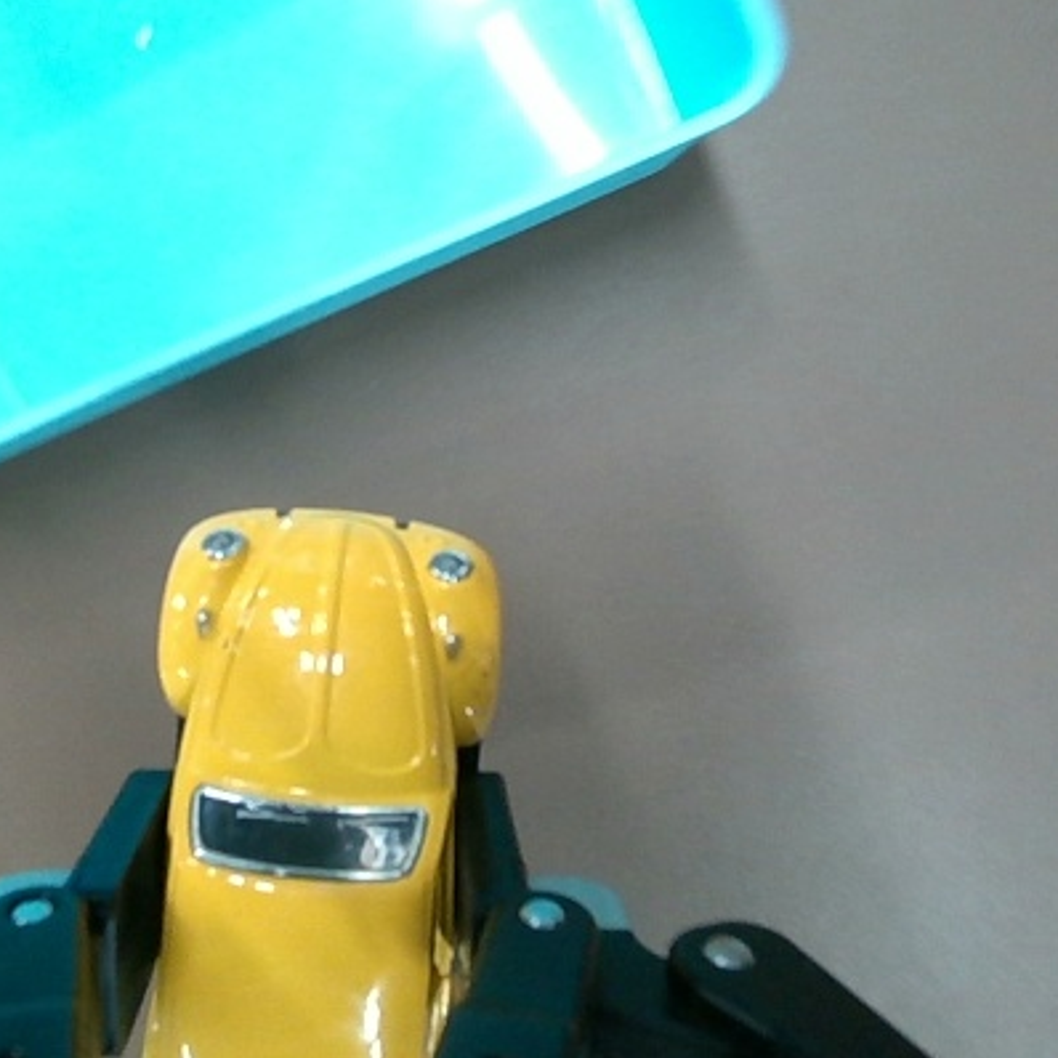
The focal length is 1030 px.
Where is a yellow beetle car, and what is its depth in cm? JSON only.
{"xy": [317, 851], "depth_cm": 13.0}
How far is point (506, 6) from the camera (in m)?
0.33
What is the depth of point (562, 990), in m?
0.10
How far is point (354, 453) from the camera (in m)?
0.35
